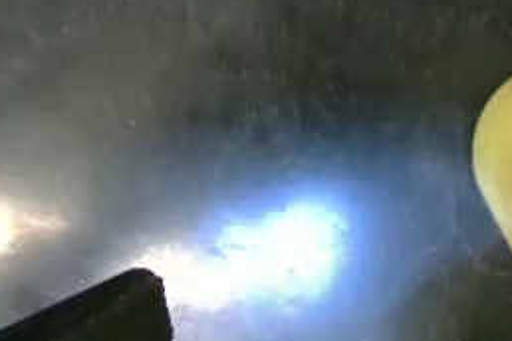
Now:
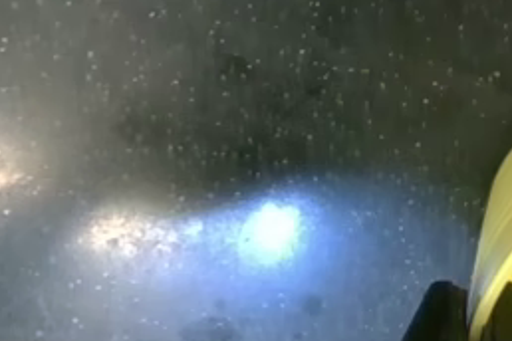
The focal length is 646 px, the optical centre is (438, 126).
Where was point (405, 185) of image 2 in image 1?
[420, 104]
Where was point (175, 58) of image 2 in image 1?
[249, 6]
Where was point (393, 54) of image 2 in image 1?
[406, 3]
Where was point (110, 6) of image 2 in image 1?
out of view
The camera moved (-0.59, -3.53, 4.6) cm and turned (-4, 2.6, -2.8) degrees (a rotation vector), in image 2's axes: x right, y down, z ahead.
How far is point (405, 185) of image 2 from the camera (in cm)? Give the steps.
Match in image 1: (420, 104)
Lens distortion: small
With the camera's turn undone = (420, 104) rotated by (4, -2.6, 2.8) degrees = (393, 57)
Disparity in y = 57 - 185 = -128 px
Pixels from centre = 57 - 126 = -69 px
Depth = (focal length × move down - pixels from centre × move ahead) / disparity = (646 × (-3.53) - (-69) × 4.6) / (-128) = (-2280.38 - (-317.4)) / (-128) = -1962.98 / (-128) = 15.3 cm
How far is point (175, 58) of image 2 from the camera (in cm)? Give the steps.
Match in image 1: (249, 6)
Lens distortion: small
With the camera's turn undone = (249, 6) rotated by (4, -2.6, 2.8) degrees = (221, -54)
Disparity in y = -54 - 58 = -112 px
Pixels from centre = -54 - 126 = -180 px
Depth = (focal length × move down - pixels from centre × move ahead) / disparity = (646 × (-3.53) - (-180) × 4.6) / (-112) = (-2280.38 - (-828)) / (-112) = -1452.38 / (-112) = 13.0 cm
